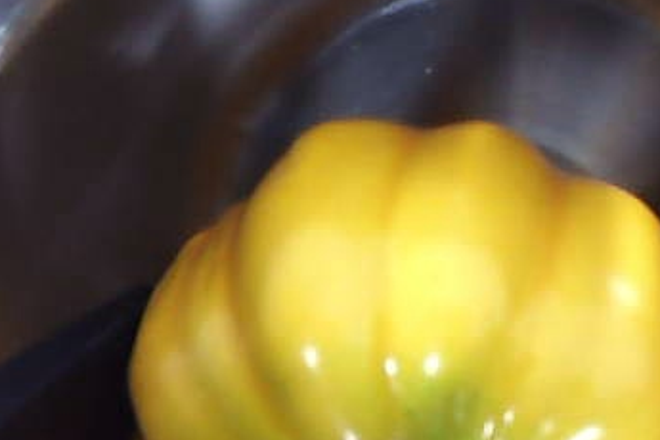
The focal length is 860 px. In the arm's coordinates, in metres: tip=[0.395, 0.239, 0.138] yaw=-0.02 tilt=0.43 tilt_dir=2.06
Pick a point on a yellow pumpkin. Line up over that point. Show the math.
Yellow pumpkin: pixel (440, 358)
Going straight down, the gripper lands at: (445, 311)
Gap right in the image ~ 0.007 m
Gap up in the image ~ 0.004 m
Image right, in the arm's axes = (cos(yaw), sin(yaw)) = (cos(-0.02), sin(-0.02)) = (1.000, -0.020)
Image up, in the arm's axes = (-sin(yaw), cos(yaw)) = (0.020, 1.000)
Move = gap right * image right + gap up * image up = 0.007 * (1.000, -0.020) + 0.004 * (0.020, 1.000) = (0.007, 0.004) m
Goal = tip + move = (0.395, 0.239) + (0.007, 0.004) = (0.402, 0.243) m
Distance to move = sqrt(0.007**2 + 0.004**2) = 0.008 m
Already lined up (within 0.02 m)? 0.008 < 0.02, so yes
